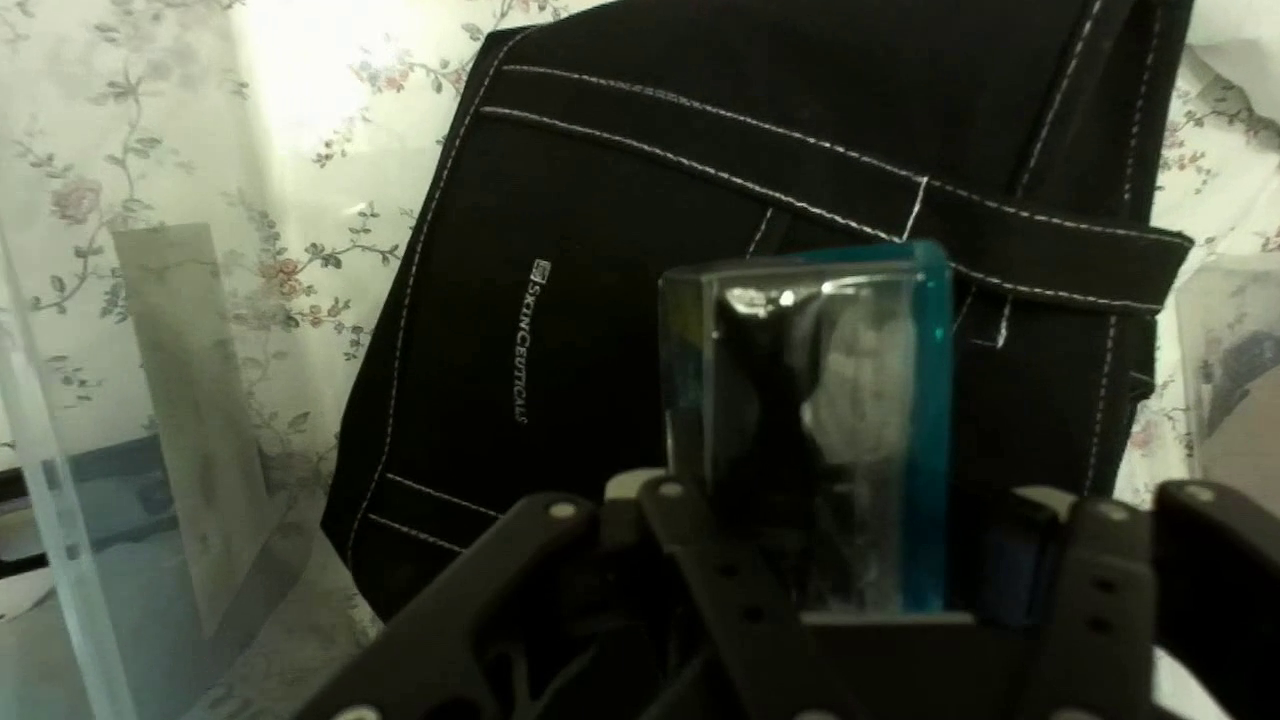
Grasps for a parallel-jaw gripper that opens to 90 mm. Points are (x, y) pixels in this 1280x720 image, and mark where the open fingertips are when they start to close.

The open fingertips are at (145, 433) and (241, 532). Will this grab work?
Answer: No

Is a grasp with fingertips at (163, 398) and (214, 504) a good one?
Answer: No

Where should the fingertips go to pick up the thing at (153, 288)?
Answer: [[105, 420], [262, 431]]

